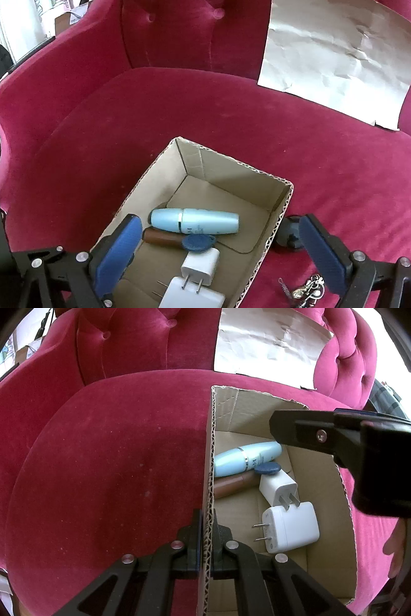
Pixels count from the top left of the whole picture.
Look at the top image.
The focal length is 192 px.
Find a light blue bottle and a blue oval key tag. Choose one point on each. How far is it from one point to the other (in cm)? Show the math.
Light blue bottle: at (194, 221), depth ≈ 17.3 cm
Blue oval key tag: at (197, 243), depth ≈ 16.0 cm
Gap across the image ≈ 1.7 cm
Depth gap = 17.3 - 16.0 = 1.3 cm
Distance = √(gap across the image² + depth gap²) = √(1.7² + 1.3²) = 2.1 cm
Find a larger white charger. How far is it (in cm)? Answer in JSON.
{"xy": [191, 305], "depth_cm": 12.7}
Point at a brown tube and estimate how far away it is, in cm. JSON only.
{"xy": [160, 238], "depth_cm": 17.4}
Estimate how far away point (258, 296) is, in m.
0.155
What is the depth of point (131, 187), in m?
0.229
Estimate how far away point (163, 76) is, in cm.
38.4
